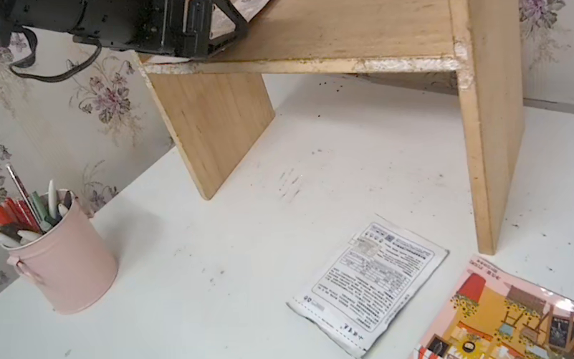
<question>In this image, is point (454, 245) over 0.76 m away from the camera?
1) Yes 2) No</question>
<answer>2</answer>
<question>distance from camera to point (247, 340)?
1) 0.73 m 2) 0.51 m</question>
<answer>2</answer>
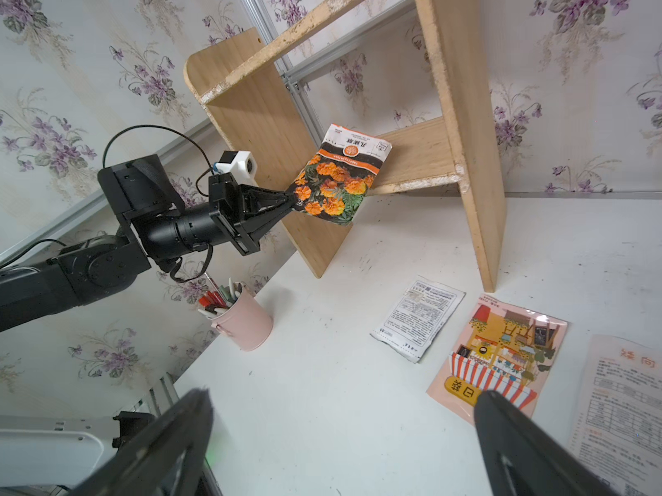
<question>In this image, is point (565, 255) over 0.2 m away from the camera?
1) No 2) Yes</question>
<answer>2</answer>
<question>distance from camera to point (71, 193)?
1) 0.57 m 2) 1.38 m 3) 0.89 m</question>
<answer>1</answer>
